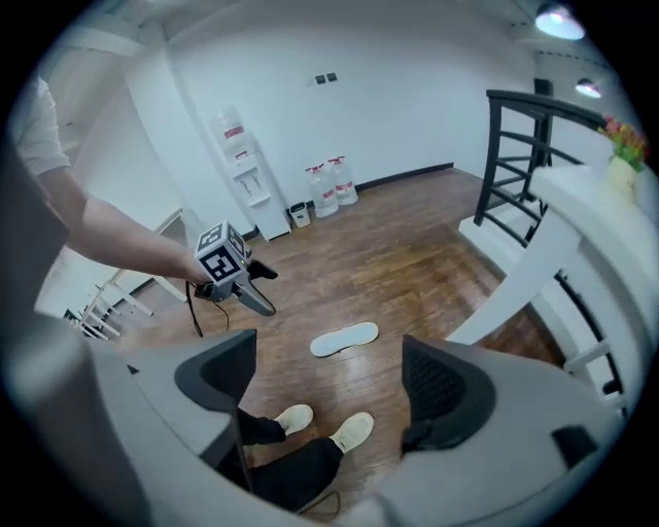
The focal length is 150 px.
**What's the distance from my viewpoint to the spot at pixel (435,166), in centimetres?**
193.0 cm

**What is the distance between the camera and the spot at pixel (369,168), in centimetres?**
182.5 cm

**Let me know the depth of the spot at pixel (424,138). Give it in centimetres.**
164.3 cm

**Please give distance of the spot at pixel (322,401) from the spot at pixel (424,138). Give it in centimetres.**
292.9 cm

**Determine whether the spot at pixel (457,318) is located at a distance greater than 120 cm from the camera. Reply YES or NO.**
NO

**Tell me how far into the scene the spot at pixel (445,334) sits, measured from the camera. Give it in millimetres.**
665 mm

